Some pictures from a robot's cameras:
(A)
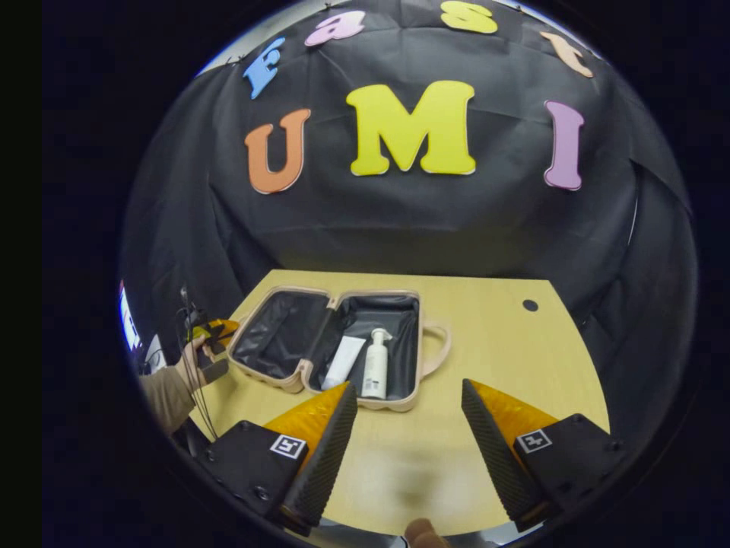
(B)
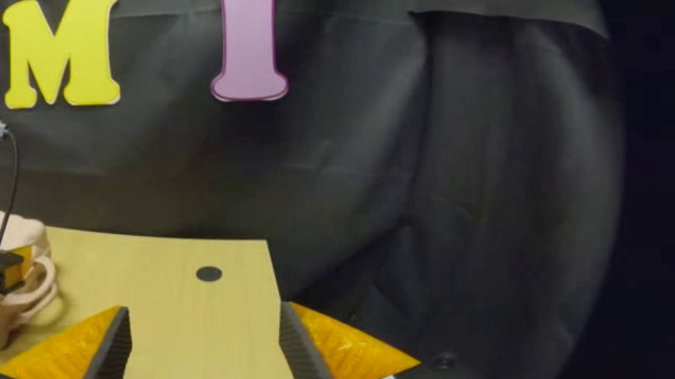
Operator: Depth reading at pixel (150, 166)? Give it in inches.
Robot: roughly 27.8 inches
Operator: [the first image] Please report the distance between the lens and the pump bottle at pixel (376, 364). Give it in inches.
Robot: roughly 18.5 inches
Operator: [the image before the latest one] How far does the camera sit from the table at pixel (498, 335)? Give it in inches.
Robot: roughly 21.1 inches
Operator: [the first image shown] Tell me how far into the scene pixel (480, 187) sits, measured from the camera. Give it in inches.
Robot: roughly 23.6 inches
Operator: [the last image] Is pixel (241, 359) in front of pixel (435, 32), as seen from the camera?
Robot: yes
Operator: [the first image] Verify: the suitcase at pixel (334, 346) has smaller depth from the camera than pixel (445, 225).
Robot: yes
